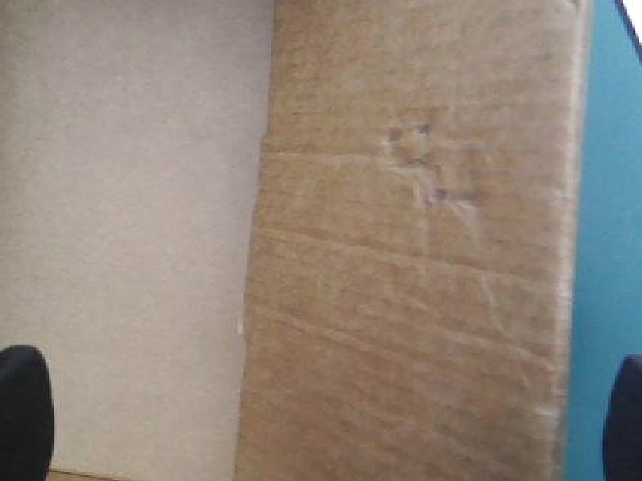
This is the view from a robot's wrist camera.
> Relative to the camera, is the raised side wall at (422,259) farther off than point (88,133)? Return JSON.
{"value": false}
> Relative to the camera, is point (224,215) farther off than point (332,325)? Return JSON.
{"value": true}
> Relative to the camera, is point (633,161) farther off than point (429,325)? Return JSON.
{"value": true}
> Relative to the camera, is point (544,45) farther off than point (334,49)? Return JSON.
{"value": false}
> Estimate the distance that separates the raised side wall at (422,259) and point (224,215). Report lengths in centimeters. Return JSON.
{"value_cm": 10.8}
> In three-dimensional space, how far apart are point (429,325) and point (544,45)? Report lengths in centimeters. Return JSON.
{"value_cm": 5.8}
